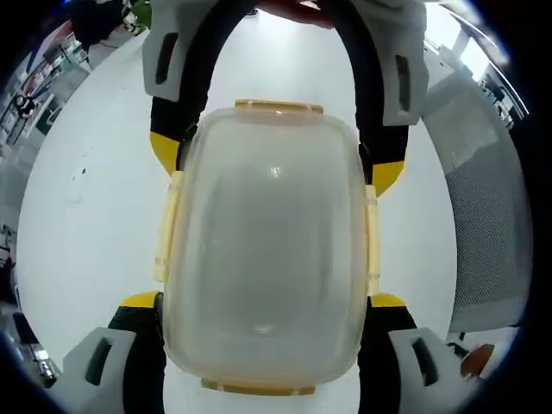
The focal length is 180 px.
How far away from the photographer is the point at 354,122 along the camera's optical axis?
0.198 m

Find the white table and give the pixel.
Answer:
[86,215]

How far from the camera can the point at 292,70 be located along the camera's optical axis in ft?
0.757

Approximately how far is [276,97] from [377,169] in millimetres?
174

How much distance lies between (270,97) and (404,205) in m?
0.212

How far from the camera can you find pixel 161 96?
68 mm

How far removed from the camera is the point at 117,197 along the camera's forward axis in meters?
0.162

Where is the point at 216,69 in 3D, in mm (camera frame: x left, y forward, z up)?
(87, 230, 233)

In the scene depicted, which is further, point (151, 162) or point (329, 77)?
point (329, 77)

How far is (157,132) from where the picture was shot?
0.086 m

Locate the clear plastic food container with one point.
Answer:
(267, 250)

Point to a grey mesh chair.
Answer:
(483, 225)

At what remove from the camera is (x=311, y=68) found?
0.774 ft

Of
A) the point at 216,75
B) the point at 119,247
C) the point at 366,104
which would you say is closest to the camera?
the point at 366,104

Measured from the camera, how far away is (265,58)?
24.3 centimetres

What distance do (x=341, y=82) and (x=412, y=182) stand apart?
19.1 cm

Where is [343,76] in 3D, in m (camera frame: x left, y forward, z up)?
(-0.129, 0.235, 0.230)

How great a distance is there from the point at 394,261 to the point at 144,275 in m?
0.248

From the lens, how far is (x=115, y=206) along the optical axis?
15.8cm

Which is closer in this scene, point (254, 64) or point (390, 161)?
point (390, 161)
